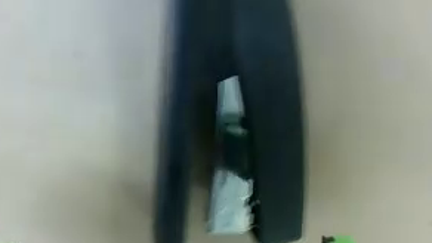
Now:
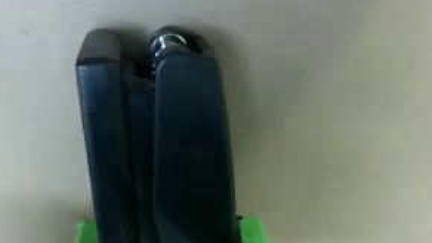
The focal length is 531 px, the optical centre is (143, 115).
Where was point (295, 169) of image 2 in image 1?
[341, 45]
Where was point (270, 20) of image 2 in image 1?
out of view
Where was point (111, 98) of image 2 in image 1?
out of view
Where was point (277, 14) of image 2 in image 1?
out of view
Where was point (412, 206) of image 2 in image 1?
out of view
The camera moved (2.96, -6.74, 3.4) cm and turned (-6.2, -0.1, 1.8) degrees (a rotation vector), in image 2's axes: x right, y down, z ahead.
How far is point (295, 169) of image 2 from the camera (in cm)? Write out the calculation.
Match in image 1: (341, 45)
Lens distortion: too large to triangulate
Estimated depth ≈ 15.8 cm
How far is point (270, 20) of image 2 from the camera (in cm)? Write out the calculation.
Match in image 1: out of view, so can't triangulate
Estimated depth ≈ 14.2 cm
